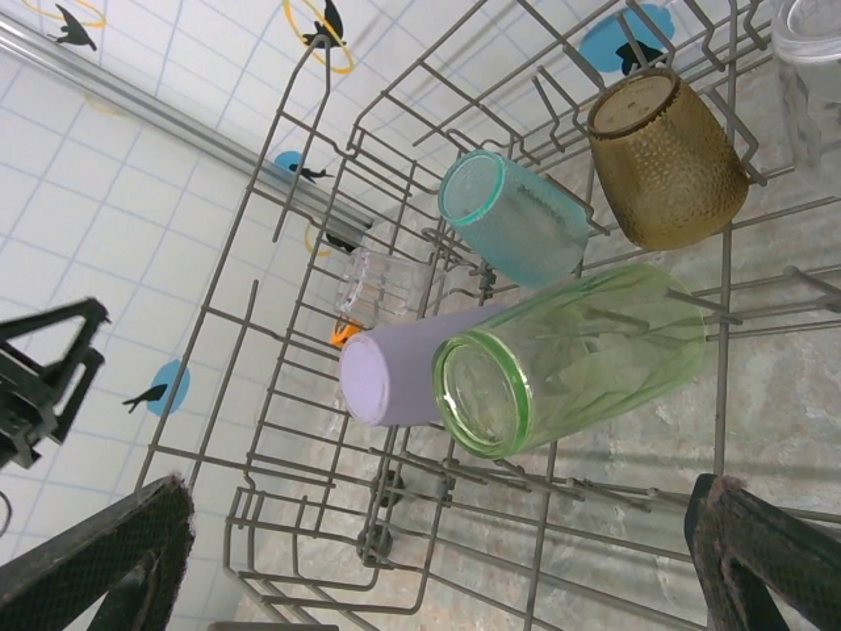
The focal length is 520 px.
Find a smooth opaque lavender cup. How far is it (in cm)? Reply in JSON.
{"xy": [386, 360], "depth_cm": 31.4}
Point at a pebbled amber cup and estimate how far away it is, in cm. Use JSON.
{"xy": [673, 176], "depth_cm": 26.3}
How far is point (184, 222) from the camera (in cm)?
78.9
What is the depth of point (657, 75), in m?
0.264
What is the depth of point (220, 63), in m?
0.644
